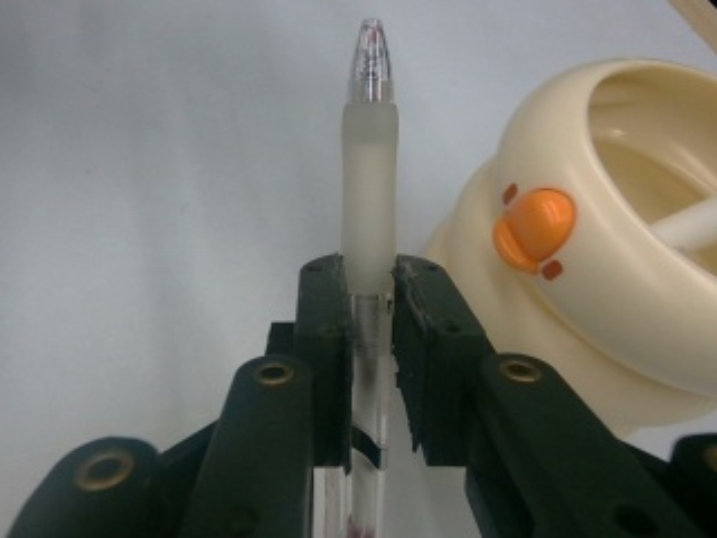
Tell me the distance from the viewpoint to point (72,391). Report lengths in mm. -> About 153mm
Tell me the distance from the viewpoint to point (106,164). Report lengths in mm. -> About 198mm
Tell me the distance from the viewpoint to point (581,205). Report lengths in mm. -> About 112mm
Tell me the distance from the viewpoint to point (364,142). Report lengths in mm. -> About 82mm
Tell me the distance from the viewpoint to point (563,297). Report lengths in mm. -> About 118mm
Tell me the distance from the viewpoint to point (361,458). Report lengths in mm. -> About 95mm
